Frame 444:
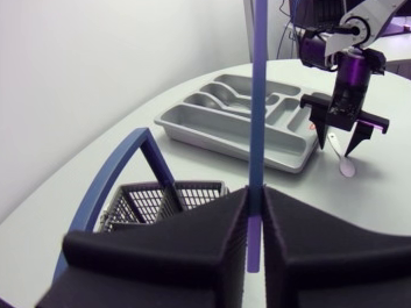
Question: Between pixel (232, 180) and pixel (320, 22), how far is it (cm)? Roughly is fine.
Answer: Around 110 cm.

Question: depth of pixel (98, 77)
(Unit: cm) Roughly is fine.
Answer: Around 71 cm.

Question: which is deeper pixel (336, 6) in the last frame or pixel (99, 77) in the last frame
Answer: Pixel (336, 6) in the last frame.

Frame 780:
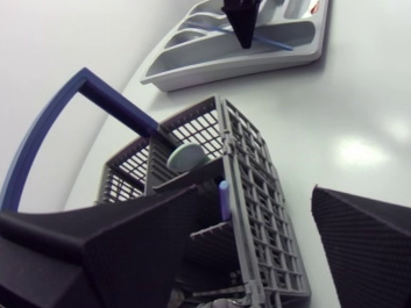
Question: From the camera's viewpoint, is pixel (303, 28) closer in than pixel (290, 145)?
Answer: No.

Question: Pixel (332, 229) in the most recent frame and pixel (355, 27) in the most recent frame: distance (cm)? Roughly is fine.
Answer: Around 36 cm.

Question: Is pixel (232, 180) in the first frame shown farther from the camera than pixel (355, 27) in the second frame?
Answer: Yes.

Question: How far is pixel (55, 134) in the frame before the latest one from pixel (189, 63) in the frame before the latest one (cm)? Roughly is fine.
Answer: Around 58 cm.

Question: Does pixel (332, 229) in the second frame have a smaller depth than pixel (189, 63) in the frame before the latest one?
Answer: Yes.

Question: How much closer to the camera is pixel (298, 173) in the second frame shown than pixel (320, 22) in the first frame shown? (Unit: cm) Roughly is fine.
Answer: 87 cm.

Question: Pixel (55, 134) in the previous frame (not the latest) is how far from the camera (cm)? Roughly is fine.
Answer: Around 64 cm.

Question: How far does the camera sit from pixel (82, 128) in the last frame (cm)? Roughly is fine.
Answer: Around 65 cm.

